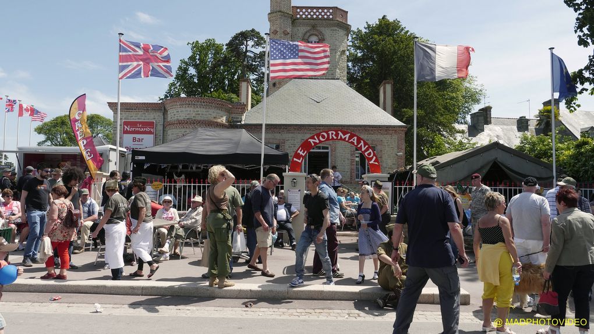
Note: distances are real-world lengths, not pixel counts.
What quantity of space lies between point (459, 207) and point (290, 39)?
1110 inches

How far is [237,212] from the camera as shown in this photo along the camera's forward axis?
21.8ft

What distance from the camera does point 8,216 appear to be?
9.14m

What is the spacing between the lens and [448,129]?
3300cm

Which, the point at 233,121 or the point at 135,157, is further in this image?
the point at 233,121

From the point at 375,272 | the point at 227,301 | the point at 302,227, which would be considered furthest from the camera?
the point at 302,227

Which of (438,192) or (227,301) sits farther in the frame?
(227,301)

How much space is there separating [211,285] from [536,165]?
38.6 ft

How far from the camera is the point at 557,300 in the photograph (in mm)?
4531

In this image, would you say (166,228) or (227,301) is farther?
(166,228)

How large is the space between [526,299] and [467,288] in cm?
127

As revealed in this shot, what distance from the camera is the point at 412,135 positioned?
32.2 meters

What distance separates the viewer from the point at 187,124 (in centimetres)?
2412

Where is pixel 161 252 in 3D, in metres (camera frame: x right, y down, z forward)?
(-2.78, 1.75, 8.62)

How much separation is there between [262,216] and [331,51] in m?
28.1

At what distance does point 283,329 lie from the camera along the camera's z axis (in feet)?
16.0

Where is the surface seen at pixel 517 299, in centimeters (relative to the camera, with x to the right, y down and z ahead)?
(305, 184, 581)

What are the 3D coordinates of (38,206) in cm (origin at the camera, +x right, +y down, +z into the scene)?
(-498, 77, 809)

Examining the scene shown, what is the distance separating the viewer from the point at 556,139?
23.2 metres

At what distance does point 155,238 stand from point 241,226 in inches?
107

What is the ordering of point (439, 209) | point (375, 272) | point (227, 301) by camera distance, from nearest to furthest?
point (439, 209)
point (227, 301)
point (375, 272)

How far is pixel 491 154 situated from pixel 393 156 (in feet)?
35.8

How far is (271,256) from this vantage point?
939 centimetres
